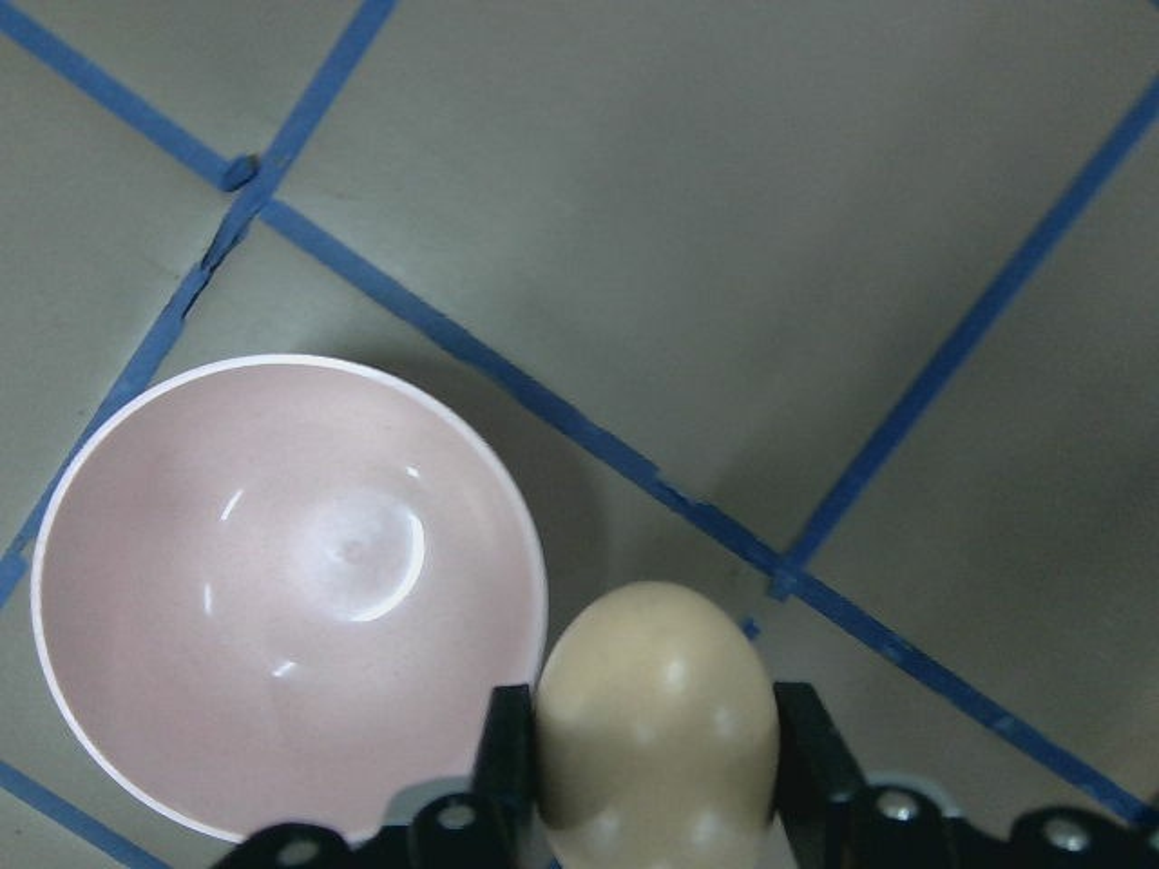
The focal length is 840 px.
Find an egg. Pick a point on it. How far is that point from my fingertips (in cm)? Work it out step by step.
Where the fingertips would meet: pixel (649, 738), depth ≈ 16.0 cm
Egg: pixel (658, 734), depth ≈ 12.6 cm
Forward = object depth - fingertip depth = 12.6 - 16.0 = -3.4 cm
Right of the fingertips ≈ -0.1 cm
Down from the fingertips ≈ -1.3 cm
Distance = √(forward² + right² + down²) = √((-3.4)² + (-0.1)² + (-1.3)²) = 3.6 cm
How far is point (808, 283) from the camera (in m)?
0.32
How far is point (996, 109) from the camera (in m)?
0.32
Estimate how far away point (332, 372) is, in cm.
26.3
